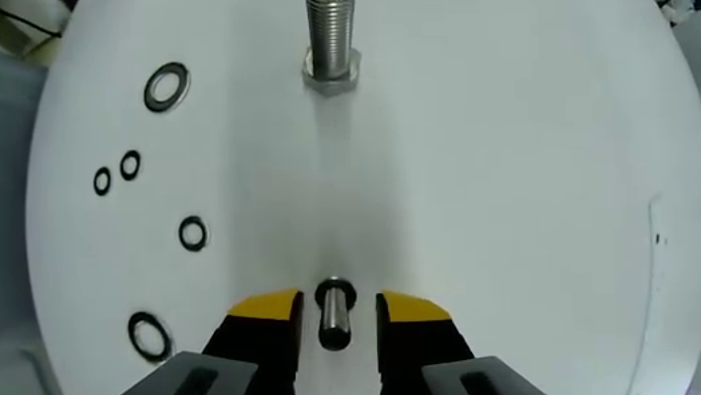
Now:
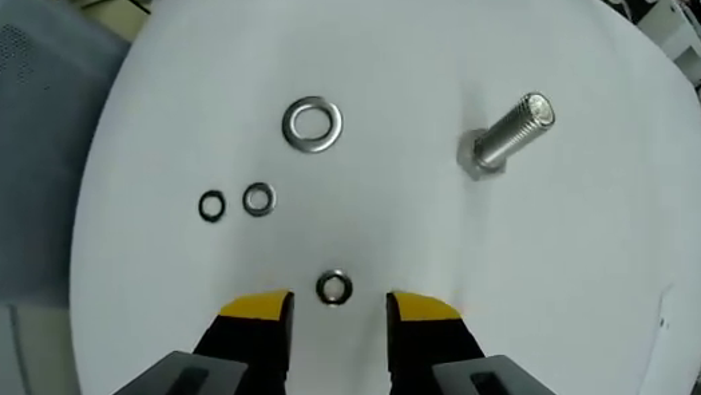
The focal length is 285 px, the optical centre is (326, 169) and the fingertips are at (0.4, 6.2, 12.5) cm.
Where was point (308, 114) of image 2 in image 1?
[163, 82]
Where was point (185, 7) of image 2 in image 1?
[84, 26]
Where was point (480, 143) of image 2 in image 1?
[316, 57]
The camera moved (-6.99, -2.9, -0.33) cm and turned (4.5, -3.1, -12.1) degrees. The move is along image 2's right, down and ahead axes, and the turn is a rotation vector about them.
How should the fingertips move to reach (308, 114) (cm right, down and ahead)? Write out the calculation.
Match in image 1: (163, 82)
Lens distortion: too large to triangulate
Depth by eye ≈ 16.5 cm
Right of the camera = (x - centre x) · depth / focal length = (308 - 326) · 16.5 / 285 = -1.0 cm
Down from the camera = (y - centre y) · depth / focal length = (114 - 169) · 16.5 / 285 = -3.2 cm
From the fingertips = (right, down, depth) - fingertips = (-1.0, -3.2, 16.5) - (0.4, 6.2, 12.5) = (-1.4, -9.4, 4.0) cm
Would closing now pinch that exact spot? no
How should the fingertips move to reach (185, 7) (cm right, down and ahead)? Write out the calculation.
Match in image 1: (84, 26)
Lens distortion: too large to triangulate
Depth by eye ≈ 20.3 cm
Right of the camera ≈ -12.8 cm
Down from the camera ≈ -14.7 cm
From the fingertips = (right, down, depth) - fingertips = (-12.8, -14.7, 20.3) - (0.4, 6.2, 12.5) = (-13.2, -20.9, 7.8) cm
Would closing now pinch that exact spot? no
